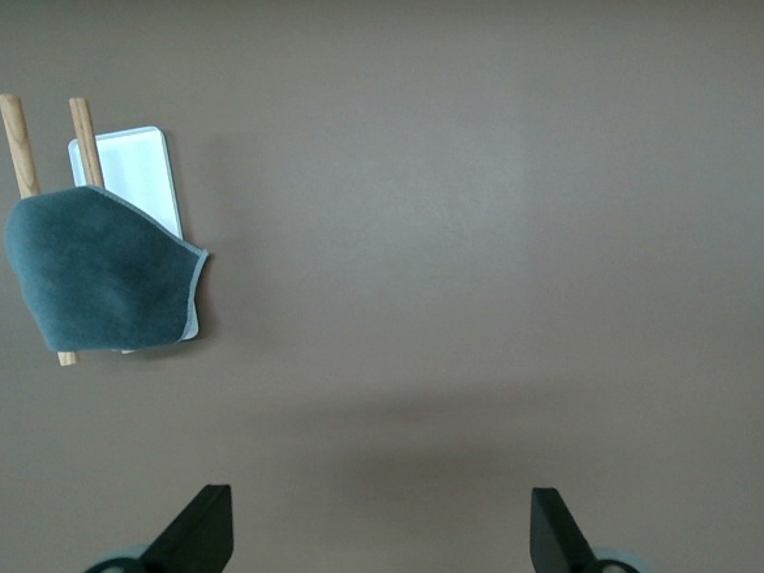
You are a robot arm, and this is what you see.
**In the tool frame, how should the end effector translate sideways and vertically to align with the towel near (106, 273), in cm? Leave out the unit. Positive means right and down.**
[-27.3, -6.3]

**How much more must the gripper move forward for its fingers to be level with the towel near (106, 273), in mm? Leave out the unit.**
299

